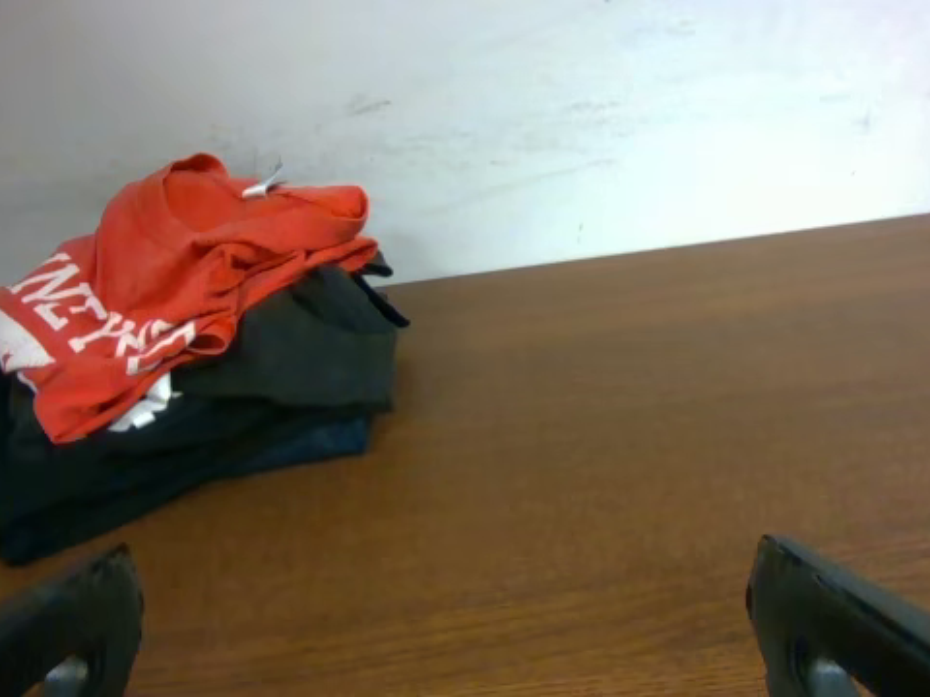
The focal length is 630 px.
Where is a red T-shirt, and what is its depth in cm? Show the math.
Pixel: (130, 306)
Edges: (11, 371), (305, 188)
Span in the image = √((305 − 11)² + (371 − 188)²) = 346 px
Real span ≈ 21.0 cm
Distance from the camera = focal length × real span ÷ span in the image = 630 × 21.0 ÷ 346 = 38.2 cm
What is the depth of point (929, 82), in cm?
56.6
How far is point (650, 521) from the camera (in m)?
0.325
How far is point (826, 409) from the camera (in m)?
0.384
